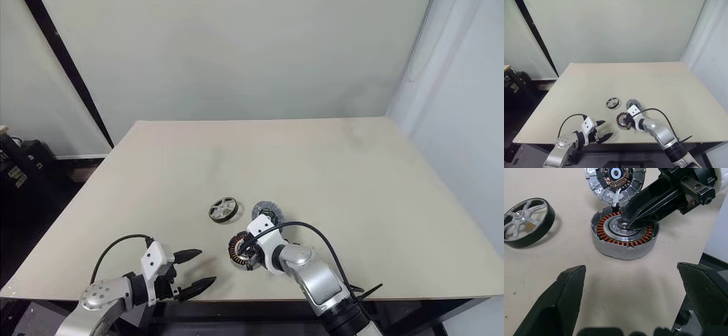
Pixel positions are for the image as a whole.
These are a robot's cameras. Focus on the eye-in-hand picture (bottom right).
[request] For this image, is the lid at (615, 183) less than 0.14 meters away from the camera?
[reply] nope
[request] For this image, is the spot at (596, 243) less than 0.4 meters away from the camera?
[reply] yep
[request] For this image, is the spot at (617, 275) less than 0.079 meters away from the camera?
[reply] nope
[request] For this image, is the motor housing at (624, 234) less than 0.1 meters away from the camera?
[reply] nope
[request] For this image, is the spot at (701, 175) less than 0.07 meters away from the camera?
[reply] nope
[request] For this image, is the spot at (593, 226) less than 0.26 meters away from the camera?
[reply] yep
